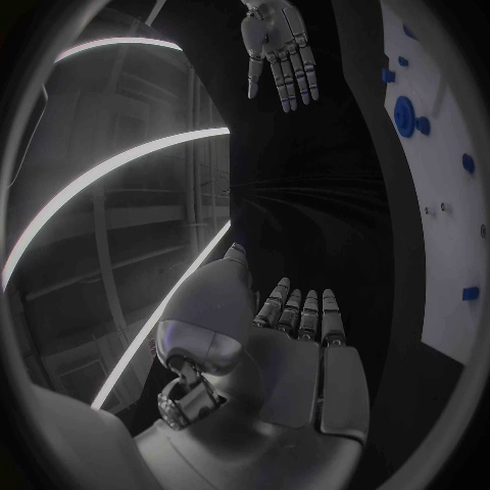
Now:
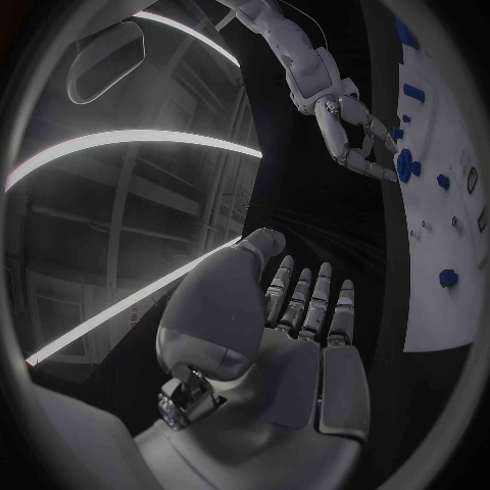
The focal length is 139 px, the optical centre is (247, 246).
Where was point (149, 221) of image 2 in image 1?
[137, 246]
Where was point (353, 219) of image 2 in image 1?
[341, 167]
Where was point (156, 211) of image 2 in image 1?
[141, 233]
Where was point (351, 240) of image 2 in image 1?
[343, 189]
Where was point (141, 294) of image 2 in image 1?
[151, 323]
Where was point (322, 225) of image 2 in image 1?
[309, 182]
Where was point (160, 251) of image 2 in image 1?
[157, 269]
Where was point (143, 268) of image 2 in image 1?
[146, 294]
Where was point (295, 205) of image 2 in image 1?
[277, 171]
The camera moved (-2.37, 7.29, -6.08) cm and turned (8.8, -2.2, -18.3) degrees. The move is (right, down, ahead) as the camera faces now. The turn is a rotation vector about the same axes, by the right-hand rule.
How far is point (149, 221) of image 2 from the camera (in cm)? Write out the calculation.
Match in image 1: (137, 246)
Lens distortion: too large to triangulate
Depth ≈ 192.1 cm
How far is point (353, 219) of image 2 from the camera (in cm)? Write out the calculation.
Match in image 1: (341, 167)
Lens distortion: too large to triangulate
Depth ≈ 90.1 cm
